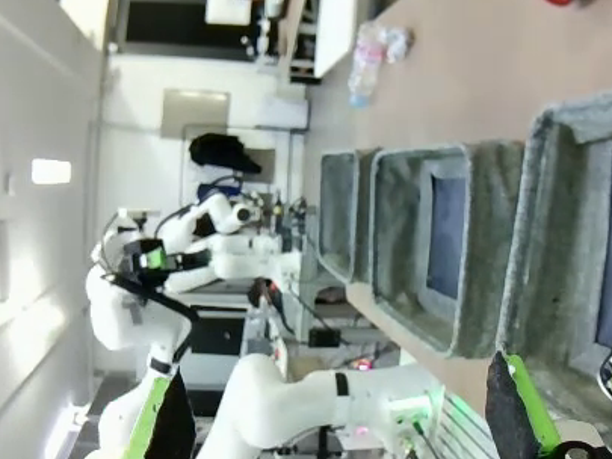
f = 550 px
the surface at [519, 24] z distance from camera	1.8 ft
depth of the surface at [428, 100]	2.6 ft
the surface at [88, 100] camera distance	17.8 ft
